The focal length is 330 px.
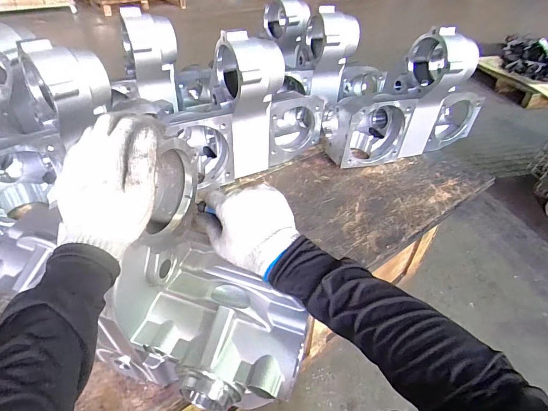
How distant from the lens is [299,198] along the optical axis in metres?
0.839

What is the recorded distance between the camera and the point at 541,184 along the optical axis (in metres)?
2.133

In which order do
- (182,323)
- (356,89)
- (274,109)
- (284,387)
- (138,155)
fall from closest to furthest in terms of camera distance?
(138,155)
(284,387)
(182,323)
(274,109)
(356,89)

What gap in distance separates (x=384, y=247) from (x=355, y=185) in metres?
0.231

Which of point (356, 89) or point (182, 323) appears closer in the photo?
point (182, 323)

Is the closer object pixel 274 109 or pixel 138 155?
pixel 138 155

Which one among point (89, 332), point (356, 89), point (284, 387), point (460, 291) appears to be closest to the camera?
point (89, 332)

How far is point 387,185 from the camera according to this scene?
90.9 cm

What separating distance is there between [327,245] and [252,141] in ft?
1.074

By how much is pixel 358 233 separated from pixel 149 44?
68.3cm

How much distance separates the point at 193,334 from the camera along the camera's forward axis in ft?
1.352

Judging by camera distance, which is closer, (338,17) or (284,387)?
(284,387)

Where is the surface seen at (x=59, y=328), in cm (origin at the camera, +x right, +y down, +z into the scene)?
(-15.7, 9.0, 24.4)

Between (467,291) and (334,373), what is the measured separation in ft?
2.461

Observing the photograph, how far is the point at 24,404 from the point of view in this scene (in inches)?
8.25

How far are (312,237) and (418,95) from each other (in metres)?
0.492

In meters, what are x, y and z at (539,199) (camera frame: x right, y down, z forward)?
(1.786, -0.038, 2.246)

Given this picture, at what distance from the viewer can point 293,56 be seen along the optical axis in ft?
3.831

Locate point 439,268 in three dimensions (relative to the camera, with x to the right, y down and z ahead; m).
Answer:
(0.734, 0.280, 1.479)

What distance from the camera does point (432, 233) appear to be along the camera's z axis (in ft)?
4.079

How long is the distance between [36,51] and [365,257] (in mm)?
718

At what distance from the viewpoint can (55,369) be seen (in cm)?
23.4

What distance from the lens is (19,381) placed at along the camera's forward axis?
8.42 inches
